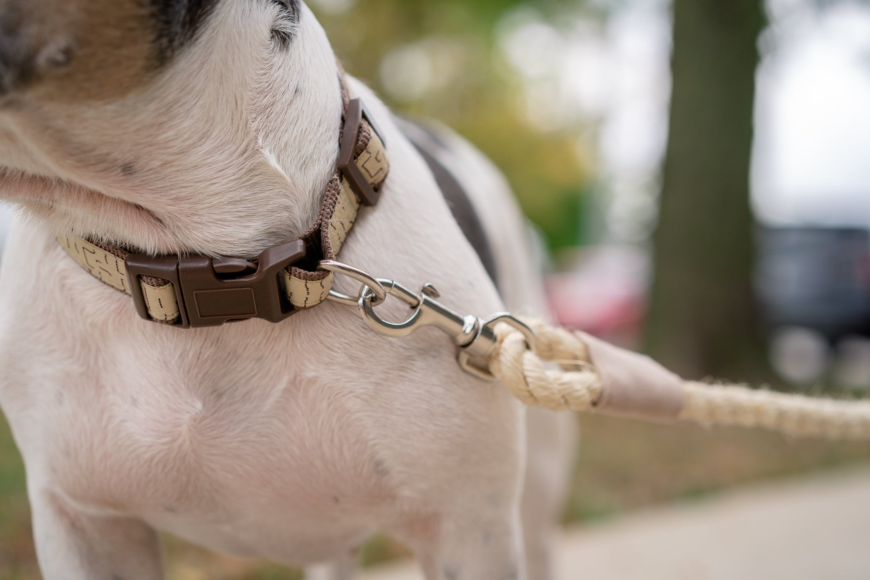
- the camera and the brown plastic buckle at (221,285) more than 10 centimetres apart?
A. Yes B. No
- A. Yes
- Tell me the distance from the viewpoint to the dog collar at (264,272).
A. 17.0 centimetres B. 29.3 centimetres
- B. 29.3 centimetres
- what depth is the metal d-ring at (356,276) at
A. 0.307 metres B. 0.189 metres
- A. 0.307 metres
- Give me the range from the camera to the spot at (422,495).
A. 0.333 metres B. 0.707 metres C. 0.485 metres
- A. 0.333 metres
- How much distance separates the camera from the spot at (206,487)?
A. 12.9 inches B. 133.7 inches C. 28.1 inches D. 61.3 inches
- A. 12.9 inches
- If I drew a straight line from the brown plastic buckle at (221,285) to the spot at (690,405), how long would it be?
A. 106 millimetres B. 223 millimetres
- B. 223 millimetres
